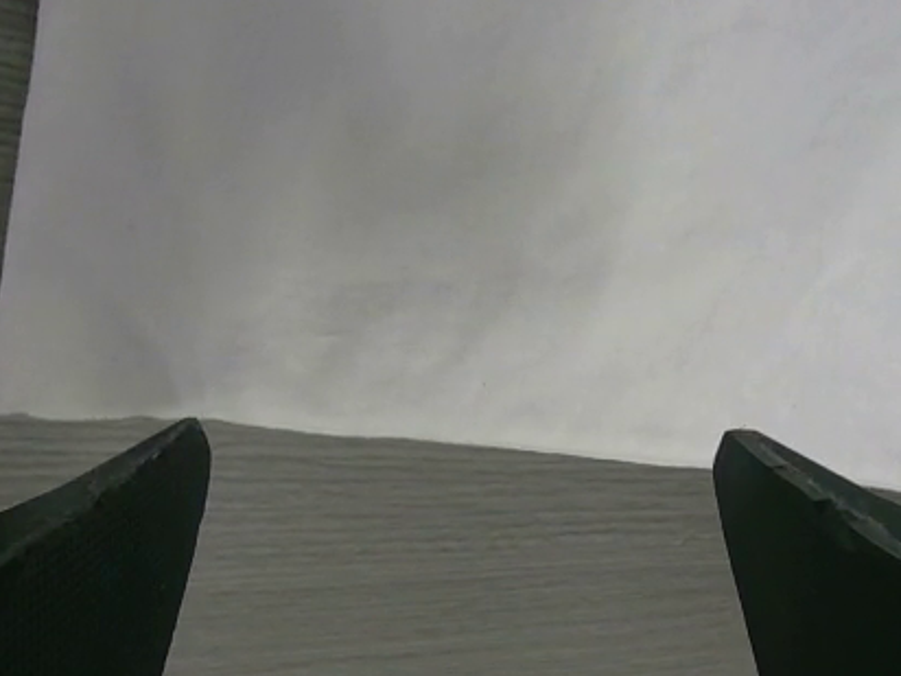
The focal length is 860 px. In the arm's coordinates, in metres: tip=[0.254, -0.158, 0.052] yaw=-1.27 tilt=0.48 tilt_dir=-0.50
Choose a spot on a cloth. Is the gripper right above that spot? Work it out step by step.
Cloth: pixel (580, 132)
Where the gripper would land: (402, 331)
Offset right in the picture ≈ 0.037 m
Offset up in the picture ≈ 0.040 m
Picture right, in the arm's axes = (cos(yaw), sin(yaw)) = (cos(-1.27), sin(-1.27)) = (0.296, -0.955)
Picture up, in the arm's axes = (-sin(yaw), cos(yaw)) = (0.955, 0.296)
Move = offset right * picture right + offset up * picture up = 0.037 * (0.296, -0.955) + 0.040 * (0.955, 0.296) = (0.049, -0.023) m
Target = tip + move = (0.254, -0.158) + (0.049, -0.023) = (0.303, -0.181) m
Length of the move = sqrt(0.049^2 + (-0.023)^2) = 0.054 m
Lined up (within 0.02 m)? 0.054 >= 0.02, so no
